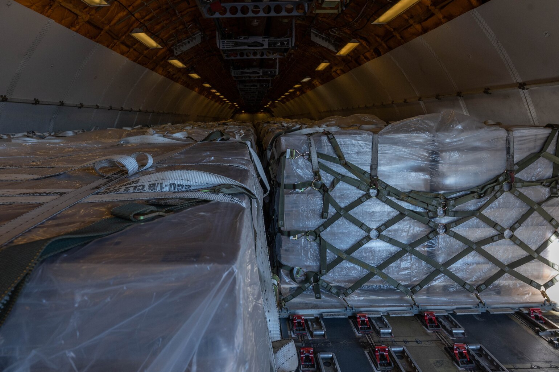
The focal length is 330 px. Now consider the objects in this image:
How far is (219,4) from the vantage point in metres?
5.50

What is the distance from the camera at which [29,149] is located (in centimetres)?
316

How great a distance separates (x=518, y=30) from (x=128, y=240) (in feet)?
23.4

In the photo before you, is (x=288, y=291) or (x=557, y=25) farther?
(x=557, y=25)

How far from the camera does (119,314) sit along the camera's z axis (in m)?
0.76

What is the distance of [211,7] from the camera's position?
18.4ft

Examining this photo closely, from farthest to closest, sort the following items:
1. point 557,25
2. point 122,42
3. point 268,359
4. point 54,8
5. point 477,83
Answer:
point 122,42 → point 477,83 → point 54,8 → point 557,25 → point 268,359

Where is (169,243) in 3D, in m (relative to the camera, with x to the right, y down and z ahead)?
(-0.31, 0.16, 0.90)

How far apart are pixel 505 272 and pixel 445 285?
690 mm

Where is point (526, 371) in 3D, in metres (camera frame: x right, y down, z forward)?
(2.31, 1.75, 3.36)

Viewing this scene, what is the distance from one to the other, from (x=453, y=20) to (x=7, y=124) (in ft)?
32.5

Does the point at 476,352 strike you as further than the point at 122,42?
No

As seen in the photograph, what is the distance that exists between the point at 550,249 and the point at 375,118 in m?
3.74

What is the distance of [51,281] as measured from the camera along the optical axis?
0.76 metres

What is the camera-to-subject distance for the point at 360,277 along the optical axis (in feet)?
12.6

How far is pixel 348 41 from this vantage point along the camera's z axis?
10.3 m

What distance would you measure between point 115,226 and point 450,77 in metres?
9.36

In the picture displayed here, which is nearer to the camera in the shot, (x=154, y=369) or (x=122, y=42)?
(x=154, y=369)

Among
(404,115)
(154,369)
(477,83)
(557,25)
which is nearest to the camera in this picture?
(154,369)

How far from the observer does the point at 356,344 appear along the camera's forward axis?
3582mm

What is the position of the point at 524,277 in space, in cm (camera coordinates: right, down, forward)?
(278, 105, 407)

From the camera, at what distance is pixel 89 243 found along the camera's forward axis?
2.91ft

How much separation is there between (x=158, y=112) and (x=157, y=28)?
8222mm
